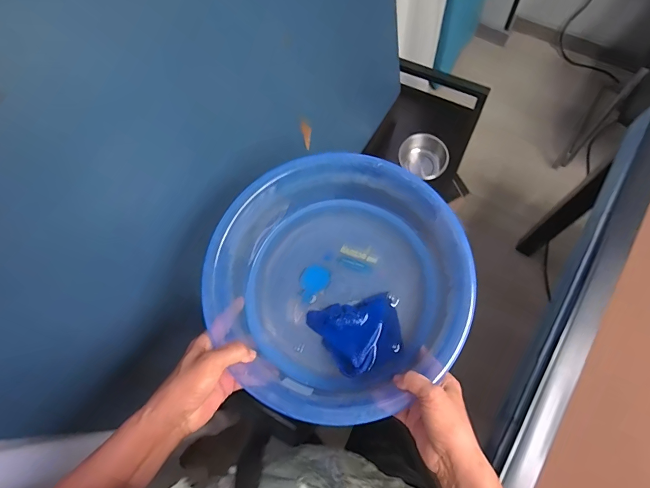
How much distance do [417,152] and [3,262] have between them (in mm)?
866

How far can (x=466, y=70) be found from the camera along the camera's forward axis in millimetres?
1294

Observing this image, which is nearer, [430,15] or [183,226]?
[183,226]

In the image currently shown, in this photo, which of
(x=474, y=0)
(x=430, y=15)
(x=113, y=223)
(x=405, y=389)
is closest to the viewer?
(x=405, y=389)

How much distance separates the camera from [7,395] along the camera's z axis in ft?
1.887

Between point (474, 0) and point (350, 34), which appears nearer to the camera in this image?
point (350, 34)

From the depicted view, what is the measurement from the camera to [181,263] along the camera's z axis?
74.4cm

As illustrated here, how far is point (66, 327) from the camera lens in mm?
620

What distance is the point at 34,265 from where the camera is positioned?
547 mm

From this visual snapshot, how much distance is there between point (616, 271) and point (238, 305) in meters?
0.587

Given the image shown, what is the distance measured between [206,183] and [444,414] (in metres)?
0.560

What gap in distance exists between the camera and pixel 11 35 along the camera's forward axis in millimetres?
377

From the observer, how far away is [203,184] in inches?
28.50

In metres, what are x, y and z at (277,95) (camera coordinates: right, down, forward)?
(-0.087, -0.282, 0.745)

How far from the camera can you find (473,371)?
133.8cm

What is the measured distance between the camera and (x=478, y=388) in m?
1.285

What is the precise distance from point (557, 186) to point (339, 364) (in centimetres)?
123.7

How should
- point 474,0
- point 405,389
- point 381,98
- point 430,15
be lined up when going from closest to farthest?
1. point 405,389
2. point 381,98
3. point 430,15
4. point 474,0

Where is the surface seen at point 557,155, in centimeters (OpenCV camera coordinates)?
(83.5, -31.7, 130.2)

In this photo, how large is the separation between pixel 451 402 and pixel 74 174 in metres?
0.543

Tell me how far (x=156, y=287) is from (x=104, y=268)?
10.1 centimetres

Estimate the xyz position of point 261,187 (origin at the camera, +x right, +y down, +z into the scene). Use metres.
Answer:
(-0.077, -0.071, 0.492)

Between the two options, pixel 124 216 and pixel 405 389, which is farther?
pixel 124 216
